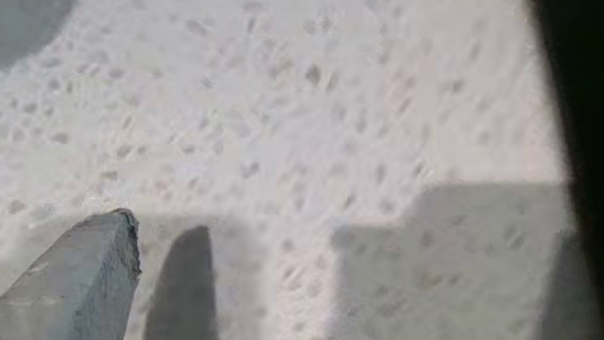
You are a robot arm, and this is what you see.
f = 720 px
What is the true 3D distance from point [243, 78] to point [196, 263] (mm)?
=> 53 mm
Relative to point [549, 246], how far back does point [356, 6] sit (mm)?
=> 37 mm
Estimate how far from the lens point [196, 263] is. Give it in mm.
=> 172 mm
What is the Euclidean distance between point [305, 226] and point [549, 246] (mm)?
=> 59 mm
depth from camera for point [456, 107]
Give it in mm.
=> 187 mm
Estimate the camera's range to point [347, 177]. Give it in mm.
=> 180 mm
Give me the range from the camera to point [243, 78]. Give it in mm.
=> 196 mm
